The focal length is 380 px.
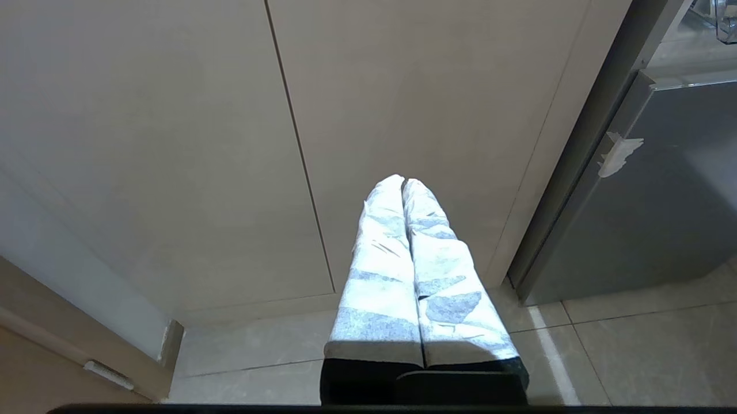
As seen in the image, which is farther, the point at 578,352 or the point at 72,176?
the point at 578,352

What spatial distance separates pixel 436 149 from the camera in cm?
73.7

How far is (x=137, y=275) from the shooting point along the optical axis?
98.4 cm

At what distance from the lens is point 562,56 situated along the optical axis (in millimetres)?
606

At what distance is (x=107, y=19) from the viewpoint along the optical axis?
0.497 metres

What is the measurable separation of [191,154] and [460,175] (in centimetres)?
53.3

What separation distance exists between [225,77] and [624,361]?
124.2cm

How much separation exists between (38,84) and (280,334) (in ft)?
2.929

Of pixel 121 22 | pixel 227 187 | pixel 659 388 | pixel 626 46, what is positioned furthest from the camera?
pixel 659 388

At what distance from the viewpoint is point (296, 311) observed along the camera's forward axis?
1.221 m

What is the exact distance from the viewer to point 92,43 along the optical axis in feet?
1.704

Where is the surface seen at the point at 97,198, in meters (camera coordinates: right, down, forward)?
(-0.550, -0.025, 0.750)

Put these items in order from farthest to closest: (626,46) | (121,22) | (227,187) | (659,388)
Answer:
(659,388)
(227,187)
(626,46)
(121,22)

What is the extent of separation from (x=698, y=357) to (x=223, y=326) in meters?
1.419

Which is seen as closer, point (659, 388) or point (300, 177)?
point (300, 177)

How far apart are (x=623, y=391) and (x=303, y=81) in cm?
115.0

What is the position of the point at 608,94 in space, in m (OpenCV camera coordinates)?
(0.423, -0.207, 0.666)

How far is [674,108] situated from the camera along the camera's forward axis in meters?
0.606

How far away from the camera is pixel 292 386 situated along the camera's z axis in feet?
3.626

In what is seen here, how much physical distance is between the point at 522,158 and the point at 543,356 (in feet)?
2.128

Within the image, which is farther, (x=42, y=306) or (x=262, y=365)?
(x=262, y=365)

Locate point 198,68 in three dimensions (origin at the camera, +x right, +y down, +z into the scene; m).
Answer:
(-0.258, -0.214, 0.563)

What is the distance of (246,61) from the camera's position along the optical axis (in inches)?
22.07
